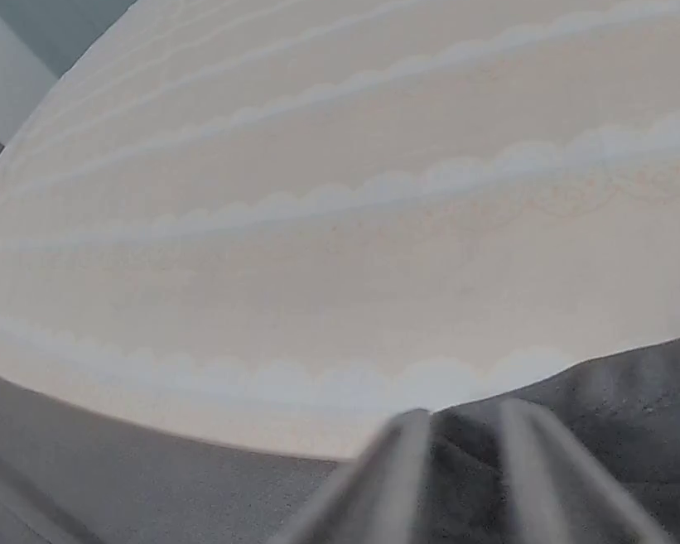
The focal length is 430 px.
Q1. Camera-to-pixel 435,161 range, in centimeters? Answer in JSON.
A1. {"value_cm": 16.1}

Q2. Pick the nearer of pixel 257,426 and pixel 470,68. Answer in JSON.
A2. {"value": "pixel 257,426"}

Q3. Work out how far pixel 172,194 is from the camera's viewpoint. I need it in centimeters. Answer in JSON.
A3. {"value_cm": 26.2}

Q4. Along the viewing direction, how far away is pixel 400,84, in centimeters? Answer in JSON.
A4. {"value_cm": 19.7}

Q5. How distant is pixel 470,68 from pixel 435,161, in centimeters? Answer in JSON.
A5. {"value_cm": 5.7}

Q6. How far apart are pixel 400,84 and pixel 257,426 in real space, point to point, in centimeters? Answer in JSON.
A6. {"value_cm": 16.1}

